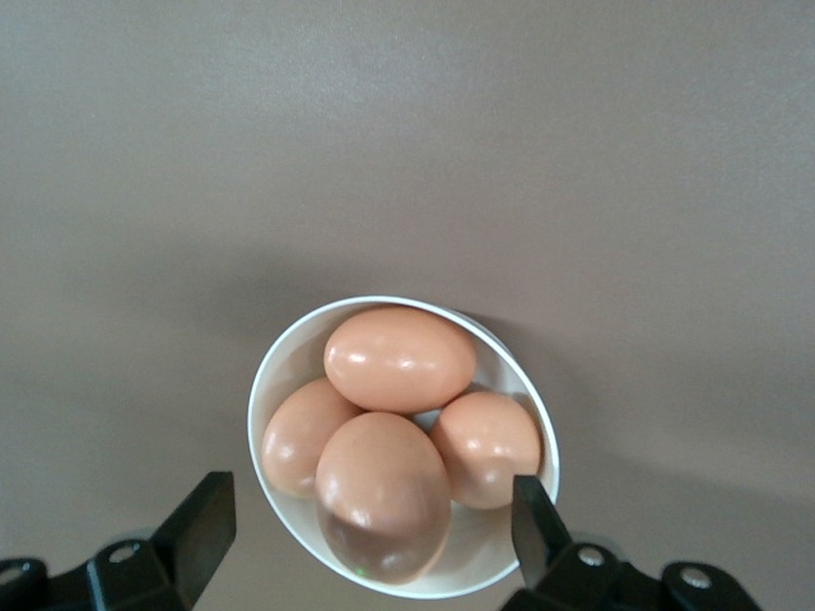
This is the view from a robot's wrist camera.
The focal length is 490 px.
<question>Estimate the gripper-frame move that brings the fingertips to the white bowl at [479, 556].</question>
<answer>Right: 3.7 centimetres, then down: 3.9 centimetres, then forward: 2.0 centimetres</answer>
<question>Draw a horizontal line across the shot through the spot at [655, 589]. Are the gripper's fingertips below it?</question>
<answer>No</answer>
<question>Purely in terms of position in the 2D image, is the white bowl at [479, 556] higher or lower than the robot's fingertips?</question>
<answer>Lower</answer>
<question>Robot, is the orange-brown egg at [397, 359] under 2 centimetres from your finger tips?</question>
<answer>No</answer>
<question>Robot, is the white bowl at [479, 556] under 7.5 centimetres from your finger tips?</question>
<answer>Yes</answer>
